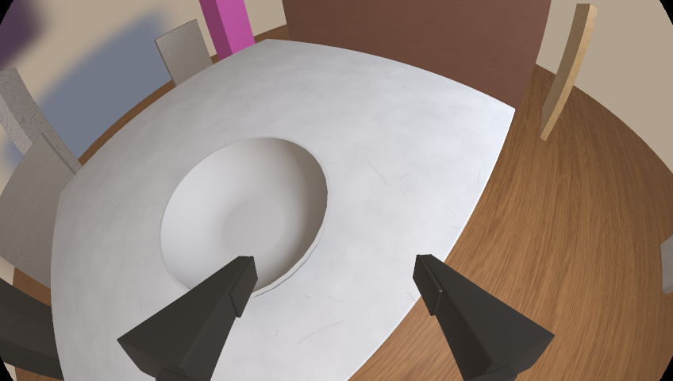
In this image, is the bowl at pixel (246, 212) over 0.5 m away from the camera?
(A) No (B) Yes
A

